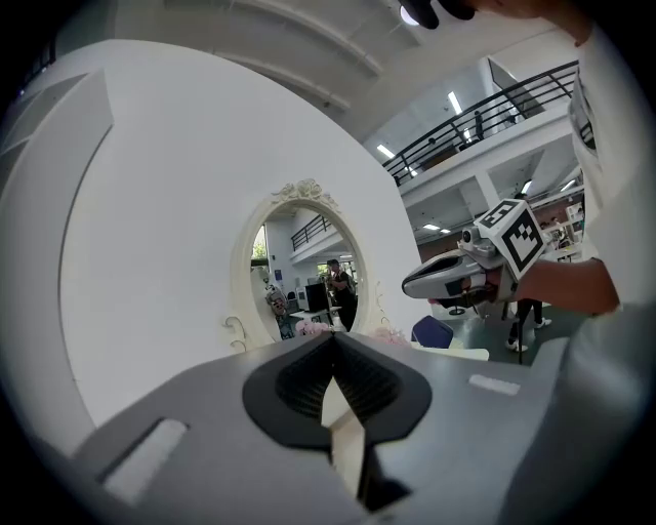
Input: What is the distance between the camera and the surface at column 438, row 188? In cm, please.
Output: ~248.2 centimetres
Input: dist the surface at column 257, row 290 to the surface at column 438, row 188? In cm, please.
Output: ~345.3 centimetres
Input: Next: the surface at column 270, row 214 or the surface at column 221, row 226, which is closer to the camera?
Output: the surface at column 221, row 226
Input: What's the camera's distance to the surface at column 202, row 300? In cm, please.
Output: ~31.7 centimetres
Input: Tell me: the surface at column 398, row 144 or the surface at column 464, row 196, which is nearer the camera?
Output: the surface at column 464, row 196
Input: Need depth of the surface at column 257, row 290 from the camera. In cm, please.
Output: ~41.4 centimetres
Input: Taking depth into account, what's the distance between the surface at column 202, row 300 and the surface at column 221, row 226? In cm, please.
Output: ~20.5 centimetres
